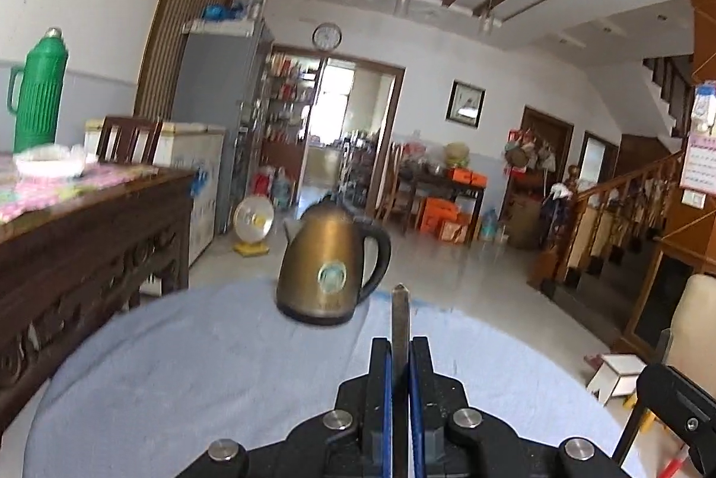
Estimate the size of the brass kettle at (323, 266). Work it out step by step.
Real size ~ 21.5 cm
Opposite edges: (293, 318), (354, 217)
Size in pixels = sqrt((354 - 293)**2 + (318 - 217)**2) = 118 px
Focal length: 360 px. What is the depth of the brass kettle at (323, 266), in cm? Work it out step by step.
Depth = focal length * real size / size in pixels = 360 * 21.5 / 118 = 65.6 cm
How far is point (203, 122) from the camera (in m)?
2.471
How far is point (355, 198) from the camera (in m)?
4.934
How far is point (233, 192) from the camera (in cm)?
283.6
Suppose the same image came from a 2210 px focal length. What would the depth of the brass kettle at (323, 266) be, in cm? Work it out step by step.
Depth = focal length * real size / size in pixels = 2210 * 21.5 / 118 = 402.7 cm
